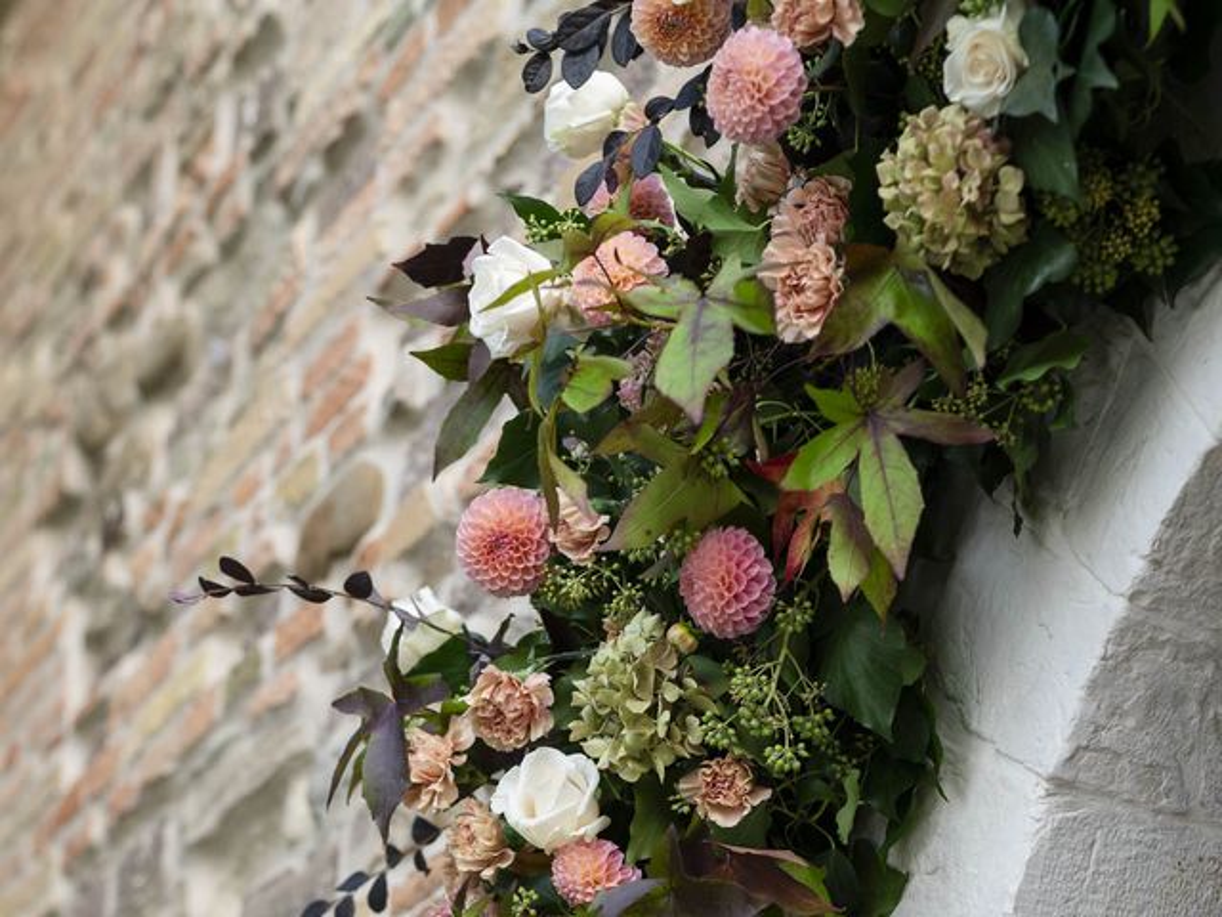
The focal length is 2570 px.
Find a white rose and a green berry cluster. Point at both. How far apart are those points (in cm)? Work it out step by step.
White rose: at (518, 308), depth ≈ 149.2 cm
Green berry cluster: at (1114, 222), depth ≈ 136.1 cm
Gap in the image plane ≈ 32.2 cm
Depth gap = 149.2 - 136.1 = 13.1 cm
Total distance = √(gap in the image plane² + depth gap²) = √(32.2² + 13.1²) = 34.8 cm
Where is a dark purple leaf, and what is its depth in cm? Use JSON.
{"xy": [384, 767], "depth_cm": 154.5}
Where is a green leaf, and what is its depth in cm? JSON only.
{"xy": [888, 493], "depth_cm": 134.4}
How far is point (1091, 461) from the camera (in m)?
1.425
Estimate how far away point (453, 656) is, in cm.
163.7
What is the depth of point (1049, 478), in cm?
144.7
